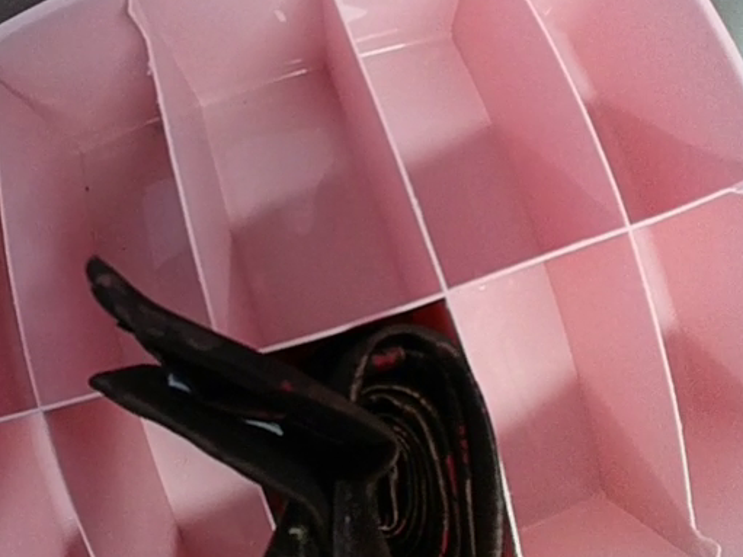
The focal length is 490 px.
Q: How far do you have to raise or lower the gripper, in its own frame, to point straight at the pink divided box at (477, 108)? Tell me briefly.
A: Move the gripper 0.061 m up.
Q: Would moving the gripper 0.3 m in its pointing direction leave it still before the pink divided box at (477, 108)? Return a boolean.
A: False
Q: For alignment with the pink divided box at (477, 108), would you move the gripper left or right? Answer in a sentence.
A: To bring the tool in line with the pink divided box at (477, 108), nudge it right.
